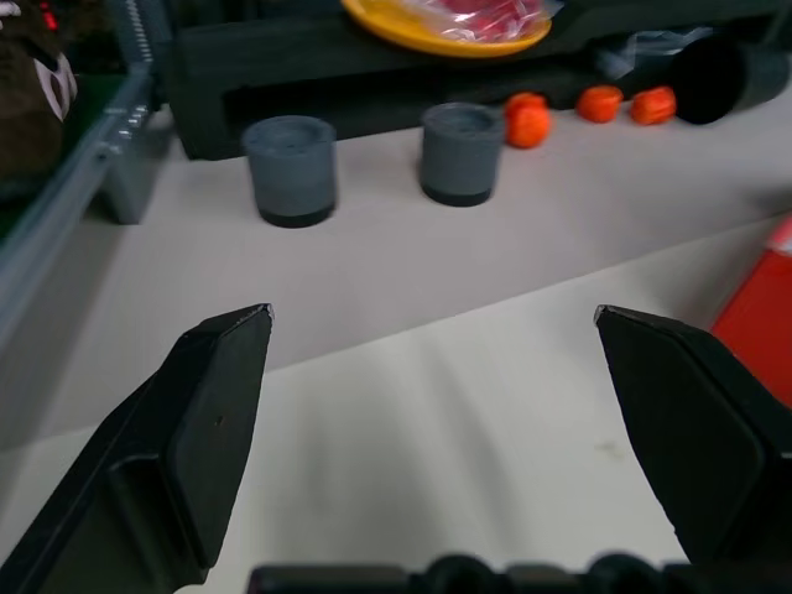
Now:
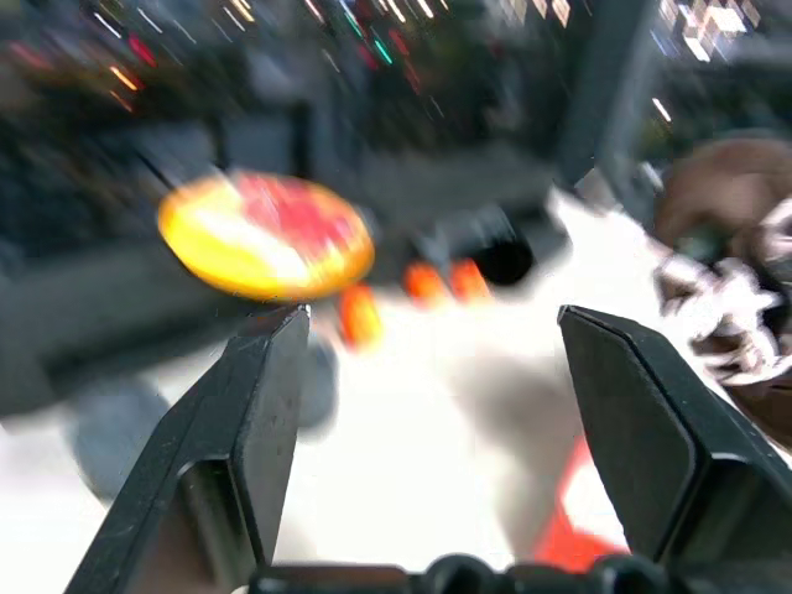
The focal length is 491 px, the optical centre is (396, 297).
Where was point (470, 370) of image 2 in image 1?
[648, 192]
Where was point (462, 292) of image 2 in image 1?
[645, 126]
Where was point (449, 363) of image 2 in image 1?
[624, 183]
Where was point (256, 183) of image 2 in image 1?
out of view
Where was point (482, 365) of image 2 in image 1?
[662, 190]
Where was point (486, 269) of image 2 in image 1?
[679, 106]
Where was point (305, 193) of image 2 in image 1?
out of view
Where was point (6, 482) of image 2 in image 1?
[192, 205]
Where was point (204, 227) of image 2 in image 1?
out of view
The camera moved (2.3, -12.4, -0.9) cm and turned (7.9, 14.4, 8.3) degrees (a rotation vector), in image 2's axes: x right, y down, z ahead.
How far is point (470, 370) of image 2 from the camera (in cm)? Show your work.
In image 1: (648, 192)
Lens distortion: small
Corrected for the turn = (648, 192) rotated by (-7.9, -14.4, -8.3) degrees = (493, 244)
Disparity in y = 244 − 370 = -126 px
Pixels from centre = 244 − 297 = -53 px
Depth = (focal length × move down − pixels from centre × move ahead) / disparity = (491 × (-12.4) − (-53) × (-0.9)) / (-126) = (-6088.4 − 47.7) / (-126) = -6136.1 / (-126) = 48.7 cm
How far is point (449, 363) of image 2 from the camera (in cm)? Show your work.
In image 1: (624, 183)
Lens distortion: small
Corrected for the turn = (624, 183) rotated by (-7.9, -14.4, -8.3) degrees = (472, 238)
Disparity in y = 238 − 363 = -125 px
Pixels from centre = 238 − 297 = -59 px
Depth = (focal length × move down − pixels from centre × move ahead) / disparity = (491 × (-12.4) − (-59) × (-0.9)) / (-125) = (-6088.4 − 53.1) / (-125) = -6141.5 / (-125) = 49.1 cm
